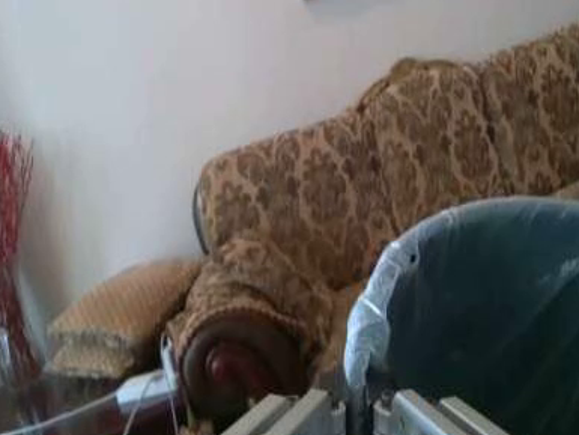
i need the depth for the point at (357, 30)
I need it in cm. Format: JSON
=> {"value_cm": 227.6}
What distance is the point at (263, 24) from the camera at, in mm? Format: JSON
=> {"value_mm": 2219}
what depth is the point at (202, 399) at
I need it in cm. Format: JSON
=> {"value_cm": 139.0}
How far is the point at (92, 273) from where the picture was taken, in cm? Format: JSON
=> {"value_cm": 219.5}
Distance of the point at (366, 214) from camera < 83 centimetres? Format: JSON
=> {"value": false}
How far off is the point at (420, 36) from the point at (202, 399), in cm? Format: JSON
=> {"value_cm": 164.1}
